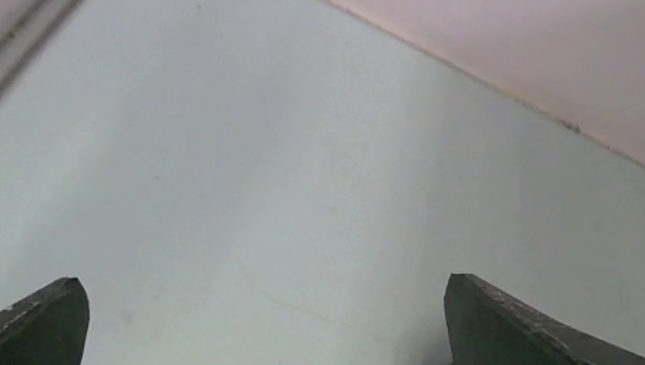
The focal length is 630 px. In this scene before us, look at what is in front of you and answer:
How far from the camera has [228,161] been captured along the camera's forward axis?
22.03 inches

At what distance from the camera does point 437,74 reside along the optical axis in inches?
30.17

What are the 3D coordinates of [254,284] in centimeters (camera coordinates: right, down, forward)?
(-5.6, 8.3, 50.0)

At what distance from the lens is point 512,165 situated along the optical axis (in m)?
0.725

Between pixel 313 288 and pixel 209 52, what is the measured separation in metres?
0.267

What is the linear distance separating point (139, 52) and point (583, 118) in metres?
0.553

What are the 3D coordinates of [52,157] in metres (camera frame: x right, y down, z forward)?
(-0.219, -0.020, 0.490)

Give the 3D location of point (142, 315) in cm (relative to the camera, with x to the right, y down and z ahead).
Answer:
(-13.3, 9.8, 44.7)

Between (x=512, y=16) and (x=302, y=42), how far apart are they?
245 millimetres

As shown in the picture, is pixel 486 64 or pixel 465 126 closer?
pixel 465 126

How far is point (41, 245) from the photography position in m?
0.445

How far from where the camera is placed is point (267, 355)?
470 mm

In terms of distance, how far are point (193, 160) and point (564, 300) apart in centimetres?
39.0

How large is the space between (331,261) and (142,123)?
20.6 centimetres

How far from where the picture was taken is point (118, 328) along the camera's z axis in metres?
0.434

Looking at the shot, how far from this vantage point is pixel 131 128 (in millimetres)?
538

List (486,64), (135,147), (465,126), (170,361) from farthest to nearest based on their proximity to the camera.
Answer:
1. (486,64)
2. (465,126)
3. (135,147)
4. (170,361)

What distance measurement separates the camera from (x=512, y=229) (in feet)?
2.176

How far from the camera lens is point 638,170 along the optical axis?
0.824 meters

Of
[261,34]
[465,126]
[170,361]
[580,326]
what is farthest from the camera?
[465,126]

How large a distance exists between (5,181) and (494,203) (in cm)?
47.7

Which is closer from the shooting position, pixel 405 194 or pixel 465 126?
pixel 405 194

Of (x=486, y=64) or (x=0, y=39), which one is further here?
(x=486, y=64)
